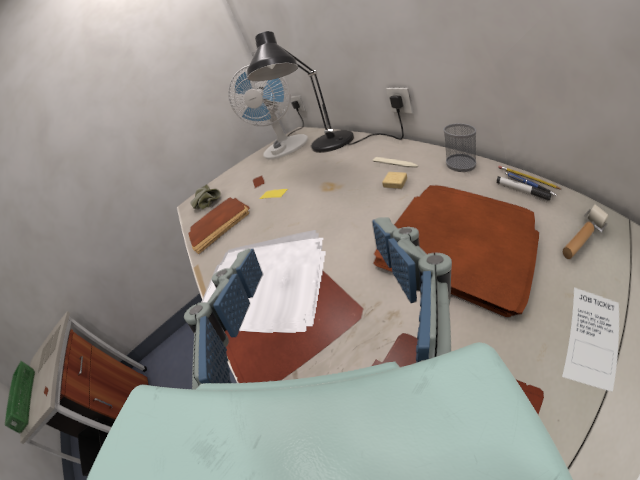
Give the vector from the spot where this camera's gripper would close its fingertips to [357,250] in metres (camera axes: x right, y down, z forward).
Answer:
(0.073, 0.007, 0.281)

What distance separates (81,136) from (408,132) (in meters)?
1.490

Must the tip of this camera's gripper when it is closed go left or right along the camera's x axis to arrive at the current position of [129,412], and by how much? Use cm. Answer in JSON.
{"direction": "left", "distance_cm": 4.4}

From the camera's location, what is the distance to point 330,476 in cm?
2.4

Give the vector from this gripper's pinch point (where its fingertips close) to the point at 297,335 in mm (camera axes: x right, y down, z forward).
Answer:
(-32, 138, 193)

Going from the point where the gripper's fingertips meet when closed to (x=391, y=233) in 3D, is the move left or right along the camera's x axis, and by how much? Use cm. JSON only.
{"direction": "right", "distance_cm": 4.8}

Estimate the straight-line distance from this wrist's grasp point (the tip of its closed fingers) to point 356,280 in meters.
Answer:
0.249

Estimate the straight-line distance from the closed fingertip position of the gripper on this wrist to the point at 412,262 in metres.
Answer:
0.077

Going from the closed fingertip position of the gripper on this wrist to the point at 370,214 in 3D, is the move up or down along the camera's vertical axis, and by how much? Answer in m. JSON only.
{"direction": "up", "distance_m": 0.067}

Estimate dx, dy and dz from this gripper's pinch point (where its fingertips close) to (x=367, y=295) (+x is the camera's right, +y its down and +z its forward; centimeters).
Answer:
(7.9, 7.6, 20.6)

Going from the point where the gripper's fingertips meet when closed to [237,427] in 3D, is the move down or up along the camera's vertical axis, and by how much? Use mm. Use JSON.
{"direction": "down", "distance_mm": 23}

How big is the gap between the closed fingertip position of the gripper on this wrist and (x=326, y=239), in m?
0.332

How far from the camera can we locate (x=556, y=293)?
0.240 meters

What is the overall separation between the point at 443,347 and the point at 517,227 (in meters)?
0.399

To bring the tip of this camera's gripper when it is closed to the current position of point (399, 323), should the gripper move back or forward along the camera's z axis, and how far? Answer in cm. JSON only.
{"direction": "forward", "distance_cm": 15.3}

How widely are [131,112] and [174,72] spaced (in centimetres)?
29.8

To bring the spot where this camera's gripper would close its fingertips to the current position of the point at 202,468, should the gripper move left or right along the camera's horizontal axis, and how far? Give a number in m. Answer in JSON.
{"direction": "left", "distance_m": 0.017}

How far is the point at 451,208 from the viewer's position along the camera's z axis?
1.349 feet

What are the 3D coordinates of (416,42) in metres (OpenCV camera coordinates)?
(0.251, -0.515, 0.455)

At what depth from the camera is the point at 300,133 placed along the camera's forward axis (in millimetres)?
1104
